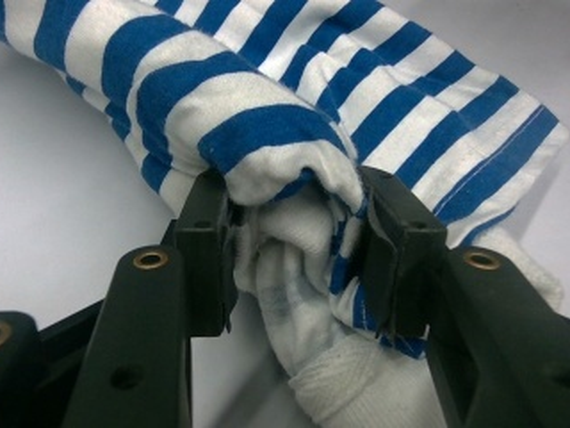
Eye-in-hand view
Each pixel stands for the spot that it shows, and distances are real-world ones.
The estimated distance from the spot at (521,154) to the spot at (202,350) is 10.6 cm.
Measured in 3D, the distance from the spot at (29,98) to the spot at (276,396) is 13.2 cm.
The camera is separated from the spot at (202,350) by 10.0 cm.
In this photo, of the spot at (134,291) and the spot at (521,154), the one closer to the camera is the spot at (134,291).
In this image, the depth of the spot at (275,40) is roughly 13.4 cm.
